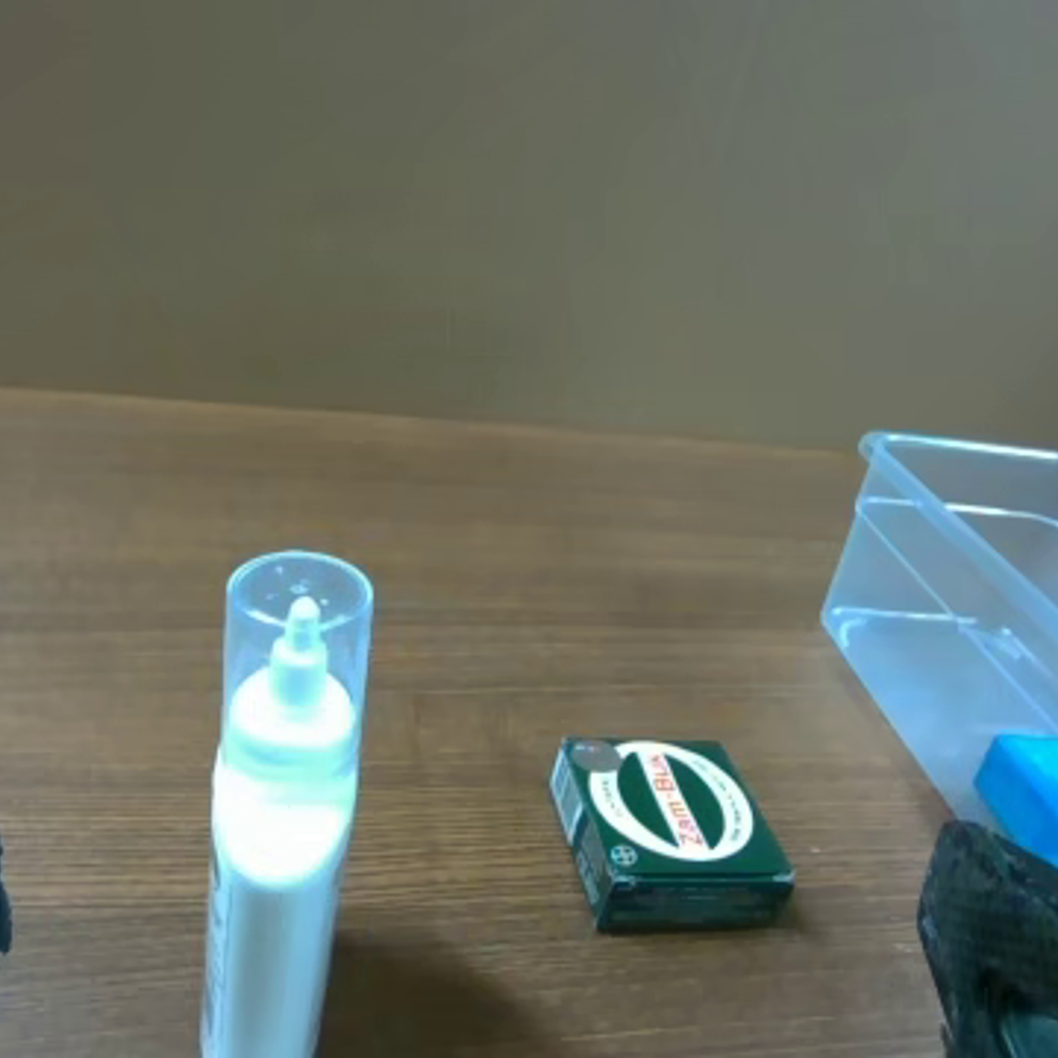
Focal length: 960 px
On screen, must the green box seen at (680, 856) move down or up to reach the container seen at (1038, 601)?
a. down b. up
b.
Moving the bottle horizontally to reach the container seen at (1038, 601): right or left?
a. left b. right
b.
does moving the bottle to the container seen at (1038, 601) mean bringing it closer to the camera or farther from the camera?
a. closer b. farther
b.
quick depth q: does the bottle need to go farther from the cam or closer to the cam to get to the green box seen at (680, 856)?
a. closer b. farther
b.
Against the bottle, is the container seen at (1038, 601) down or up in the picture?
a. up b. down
a.
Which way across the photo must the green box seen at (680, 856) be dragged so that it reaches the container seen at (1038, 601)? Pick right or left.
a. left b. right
b.
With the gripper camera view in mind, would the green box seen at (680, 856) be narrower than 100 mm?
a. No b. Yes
b.
